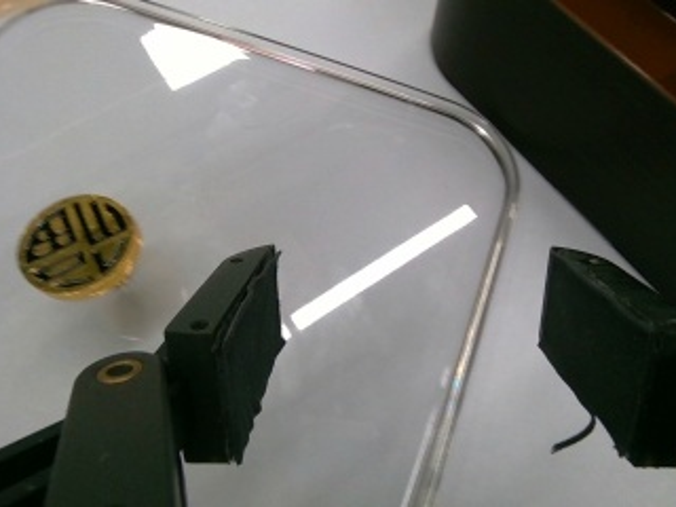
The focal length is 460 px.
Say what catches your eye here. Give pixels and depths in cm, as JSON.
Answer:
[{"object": "round gold sticker", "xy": [79, 246], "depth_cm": 14.2}]

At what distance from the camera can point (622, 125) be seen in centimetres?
14.0

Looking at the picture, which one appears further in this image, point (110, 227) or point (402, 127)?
point (402, 127)

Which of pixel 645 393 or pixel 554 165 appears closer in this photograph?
pixel 645 393

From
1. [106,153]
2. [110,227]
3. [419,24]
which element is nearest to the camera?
[110,227]

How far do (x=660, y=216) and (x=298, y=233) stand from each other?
128mm

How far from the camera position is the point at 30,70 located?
218 mm

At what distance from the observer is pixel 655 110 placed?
12.8 centimetres

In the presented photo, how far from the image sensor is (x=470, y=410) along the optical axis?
15.4cm

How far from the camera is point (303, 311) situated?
0.17m

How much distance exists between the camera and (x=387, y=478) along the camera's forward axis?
0.15m

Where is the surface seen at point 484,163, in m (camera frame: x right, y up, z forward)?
(0.064, 0.039, 0.195)

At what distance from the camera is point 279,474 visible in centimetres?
14.7

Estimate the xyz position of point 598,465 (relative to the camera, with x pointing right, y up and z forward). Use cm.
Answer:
(8.7, -7.1, 14.5)

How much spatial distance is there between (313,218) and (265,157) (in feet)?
0.12

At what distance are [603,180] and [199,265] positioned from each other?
0.499 feet

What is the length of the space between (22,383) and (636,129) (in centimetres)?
21.7

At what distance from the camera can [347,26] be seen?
23.0 centimetres
